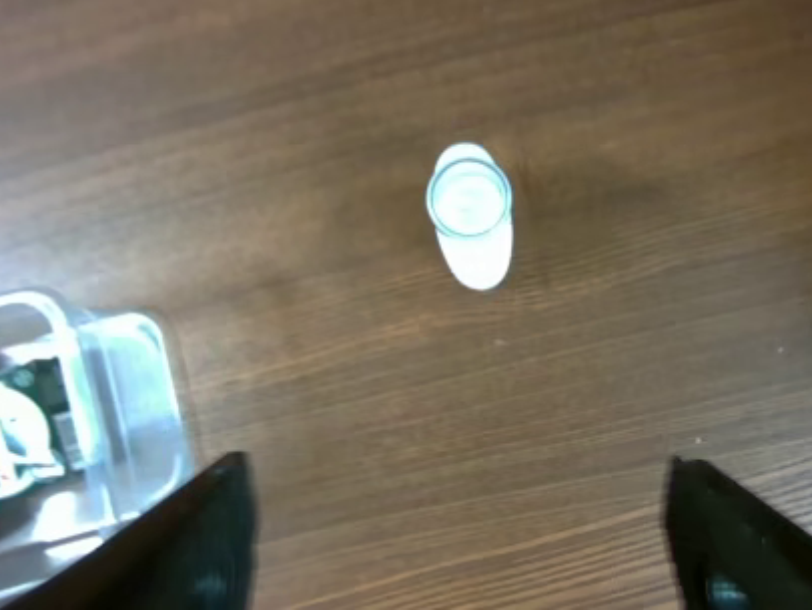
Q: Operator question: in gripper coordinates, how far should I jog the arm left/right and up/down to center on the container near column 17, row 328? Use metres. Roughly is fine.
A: 0.26 metres to the left; 0.12 metres down.
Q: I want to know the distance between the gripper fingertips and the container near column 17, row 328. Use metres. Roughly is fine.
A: 0.37 metres.
